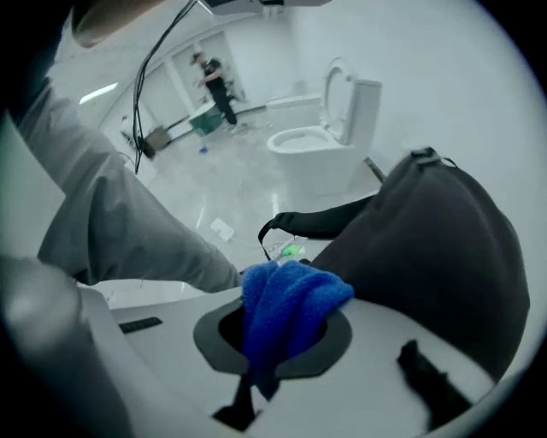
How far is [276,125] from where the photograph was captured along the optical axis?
1226mm

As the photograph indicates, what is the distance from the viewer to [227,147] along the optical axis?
5.124 feet

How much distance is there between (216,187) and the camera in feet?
3.787

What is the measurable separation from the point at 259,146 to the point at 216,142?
89.3 centimetres

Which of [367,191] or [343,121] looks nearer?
[343,121]

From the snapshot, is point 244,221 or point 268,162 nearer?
point 244,221

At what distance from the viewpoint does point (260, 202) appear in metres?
0.957

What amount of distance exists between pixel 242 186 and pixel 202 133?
7.273ft

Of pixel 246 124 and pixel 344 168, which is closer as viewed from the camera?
pixel 344 168

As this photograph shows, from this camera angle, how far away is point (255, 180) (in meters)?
1.090

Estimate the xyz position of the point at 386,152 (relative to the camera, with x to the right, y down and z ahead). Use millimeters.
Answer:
(834, -505, 725)

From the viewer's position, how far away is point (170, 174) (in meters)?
1.591

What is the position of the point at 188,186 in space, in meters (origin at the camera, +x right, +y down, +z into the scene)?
(-0.996, -0.387, 1.287)

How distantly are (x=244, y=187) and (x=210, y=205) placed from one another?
0.337m

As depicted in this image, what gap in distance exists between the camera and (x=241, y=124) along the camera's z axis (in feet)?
6.443

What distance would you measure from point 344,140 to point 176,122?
4.181m

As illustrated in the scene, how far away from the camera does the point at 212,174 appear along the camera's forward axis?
1.295m
